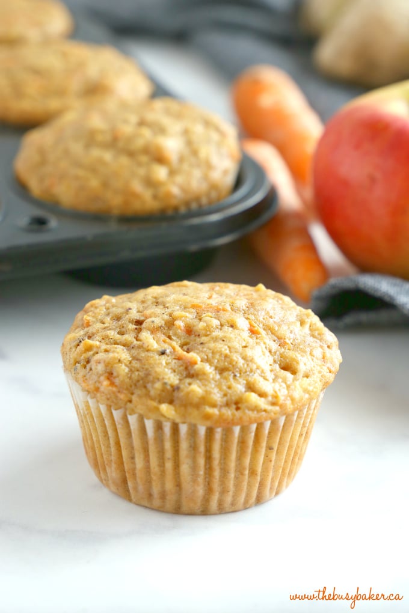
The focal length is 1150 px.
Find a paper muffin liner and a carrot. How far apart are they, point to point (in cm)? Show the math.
Paper muffin liner: pixel (190, 457), depth ≈ 31.5 cm
Carrot: pixel (285, 228), depth ≈ 45.5 cm
Difference in the image plane ≈ 8.1 cm
Depth difference = 45.5 - 31.5 = 14.0 cm
Total distance = √(difference in the image plane² + depth difference²) = √(8.1² + 14.0²) = 16.2 cm
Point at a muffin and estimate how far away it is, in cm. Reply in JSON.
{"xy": [196, 392], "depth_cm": 30.4}
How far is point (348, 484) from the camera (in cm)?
34.2
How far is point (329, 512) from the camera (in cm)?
33.1
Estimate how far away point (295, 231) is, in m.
0.45
